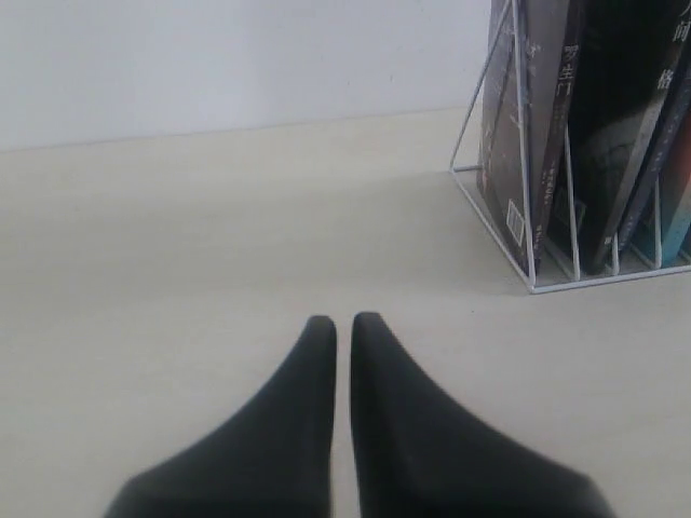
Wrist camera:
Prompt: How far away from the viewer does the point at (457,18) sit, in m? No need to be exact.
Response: ~0.63 meters.

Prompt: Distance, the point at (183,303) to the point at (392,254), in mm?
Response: ~173 millimeters.

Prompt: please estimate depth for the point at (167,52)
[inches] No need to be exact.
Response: ~24 inches.

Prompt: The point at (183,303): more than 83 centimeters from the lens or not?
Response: No.

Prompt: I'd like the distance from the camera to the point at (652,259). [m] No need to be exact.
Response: ~0.41 meters.

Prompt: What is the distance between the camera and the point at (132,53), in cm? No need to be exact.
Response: ~61 centimeters.

